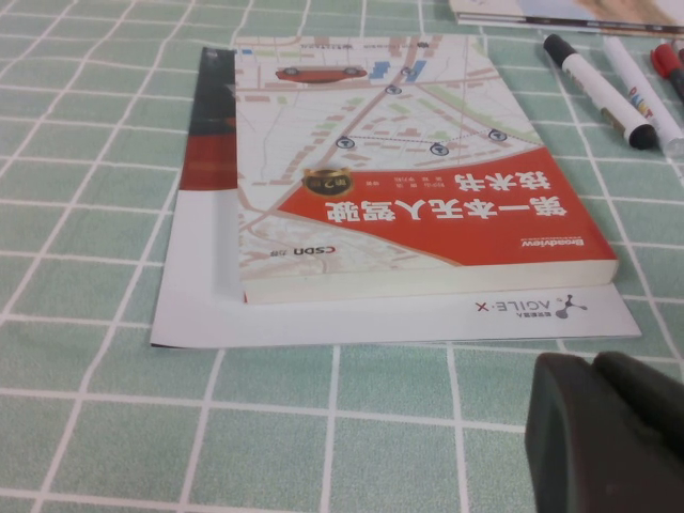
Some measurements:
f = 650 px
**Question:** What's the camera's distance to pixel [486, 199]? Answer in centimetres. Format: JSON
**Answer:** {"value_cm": 34.7}

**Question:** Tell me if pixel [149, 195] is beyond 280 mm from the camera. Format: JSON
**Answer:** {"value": true}

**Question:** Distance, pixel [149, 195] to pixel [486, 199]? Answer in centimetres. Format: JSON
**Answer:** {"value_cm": 19.2}

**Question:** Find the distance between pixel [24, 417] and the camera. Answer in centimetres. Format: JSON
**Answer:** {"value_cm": 26.7}

